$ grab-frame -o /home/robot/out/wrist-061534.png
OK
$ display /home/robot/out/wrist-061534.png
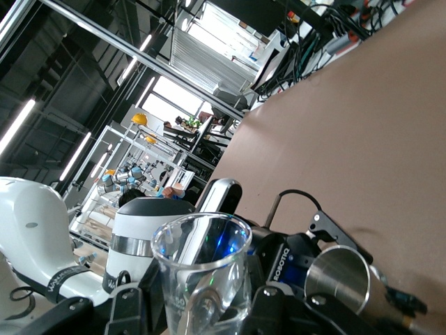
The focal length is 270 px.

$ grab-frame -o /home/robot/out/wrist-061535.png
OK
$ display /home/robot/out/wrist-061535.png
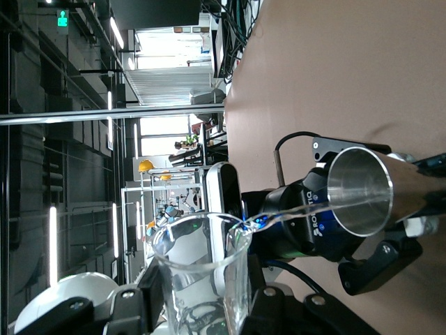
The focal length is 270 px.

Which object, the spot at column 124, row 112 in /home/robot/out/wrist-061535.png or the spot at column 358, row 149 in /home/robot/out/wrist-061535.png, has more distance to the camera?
the spot at column 124, row 112 in /home/robot/out/wrist-061535.png
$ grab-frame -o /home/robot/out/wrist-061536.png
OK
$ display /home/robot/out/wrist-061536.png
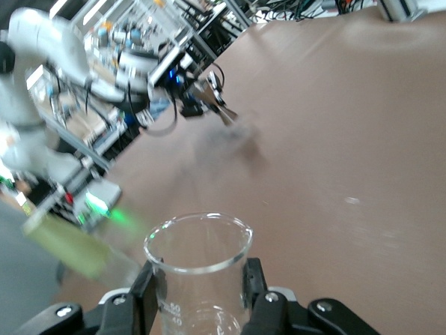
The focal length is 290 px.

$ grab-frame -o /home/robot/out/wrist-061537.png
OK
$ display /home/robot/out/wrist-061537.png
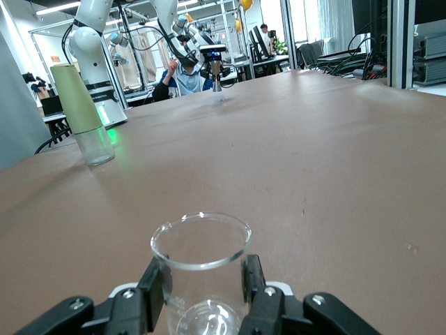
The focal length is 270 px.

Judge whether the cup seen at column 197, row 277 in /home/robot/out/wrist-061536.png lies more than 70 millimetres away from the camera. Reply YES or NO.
YES
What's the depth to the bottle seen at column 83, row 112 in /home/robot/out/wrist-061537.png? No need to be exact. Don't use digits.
six hundred seventeen millimetres
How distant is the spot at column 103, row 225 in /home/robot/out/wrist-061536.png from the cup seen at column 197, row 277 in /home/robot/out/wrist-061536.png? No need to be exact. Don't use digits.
one thousand thirty-nine millimetres
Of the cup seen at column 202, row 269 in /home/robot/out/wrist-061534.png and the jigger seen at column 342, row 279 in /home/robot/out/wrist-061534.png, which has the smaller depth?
the cup
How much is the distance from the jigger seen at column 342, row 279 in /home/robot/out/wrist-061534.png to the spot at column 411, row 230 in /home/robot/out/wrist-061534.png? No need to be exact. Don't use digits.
one hundred forty-eight millimetres
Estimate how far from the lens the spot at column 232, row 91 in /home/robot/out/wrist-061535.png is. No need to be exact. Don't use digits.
one thousand one hundred seventy-nine millimetres
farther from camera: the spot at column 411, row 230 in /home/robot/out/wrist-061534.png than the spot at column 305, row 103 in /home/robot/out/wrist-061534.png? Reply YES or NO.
NO
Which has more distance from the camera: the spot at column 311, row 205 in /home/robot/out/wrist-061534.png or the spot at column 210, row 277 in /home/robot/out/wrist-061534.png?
the spot at column 311, row 205 in /home/robot/out/wrist-061534.png
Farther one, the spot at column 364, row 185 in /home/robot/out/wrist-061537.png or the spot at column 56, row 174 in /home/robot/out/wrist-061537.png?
the spot at column 56, row 174 in /home/robot/out/wrist-061537.png
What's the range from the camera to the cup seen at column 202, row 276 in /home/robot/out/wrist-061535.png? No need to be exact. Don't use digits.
one hundred twenty-nine millimetres
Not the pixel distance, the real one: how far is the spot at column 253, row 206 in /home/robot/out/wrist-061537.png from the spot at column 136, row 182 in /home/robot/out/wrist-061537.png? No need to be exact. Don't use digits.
two hundred fifty-nine millimetres
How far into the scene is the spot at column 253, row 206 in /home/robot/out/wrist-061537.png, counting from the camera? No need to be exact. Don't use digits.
three hundred twenty-seven millimetres
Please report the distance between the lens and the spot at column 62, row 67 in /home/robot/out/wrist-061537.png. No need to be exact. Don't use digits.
five hundred eighty-four millimetres
